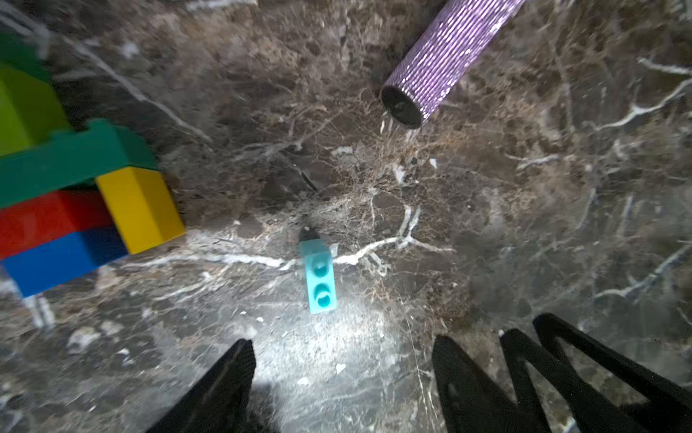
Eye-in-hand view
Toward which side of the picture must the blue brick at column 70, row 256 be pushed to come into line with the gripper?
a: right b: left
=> a: right
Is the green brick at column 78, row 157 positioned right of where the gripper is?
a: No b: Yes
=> a: No
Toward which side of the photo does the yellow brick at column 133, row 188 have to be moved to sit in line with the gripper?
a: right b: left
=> a: right
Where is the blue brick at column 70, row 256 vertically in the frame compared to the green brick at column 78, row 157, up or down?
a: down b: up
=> a: down
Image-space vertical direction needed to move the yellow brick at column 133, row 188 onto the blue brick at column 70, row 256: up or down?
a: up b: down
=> b: down
